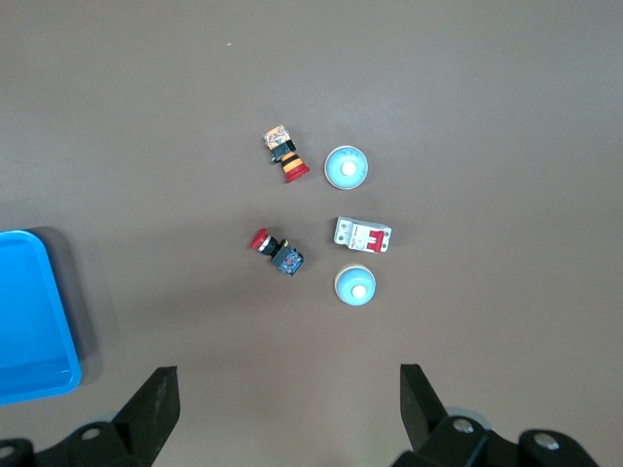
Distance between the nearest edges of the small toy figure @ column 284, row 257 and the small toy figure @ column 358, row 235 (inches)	2.2
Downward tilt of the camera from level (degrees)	80
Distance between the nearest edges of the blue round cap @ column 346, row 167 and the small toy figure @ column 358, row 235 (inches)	1.5
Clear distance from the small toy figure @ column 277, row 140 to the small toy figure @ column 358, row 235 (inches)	3.1
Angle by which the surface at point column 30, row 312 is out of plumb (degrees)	89
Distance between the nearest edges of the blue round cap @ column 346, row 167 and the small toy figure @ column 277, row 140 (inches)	0.9
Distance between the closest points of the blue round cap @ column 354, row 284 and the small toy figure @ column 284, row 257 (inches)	2.3
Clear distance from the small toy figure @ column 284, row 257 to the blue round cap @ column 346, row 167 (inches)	4.2
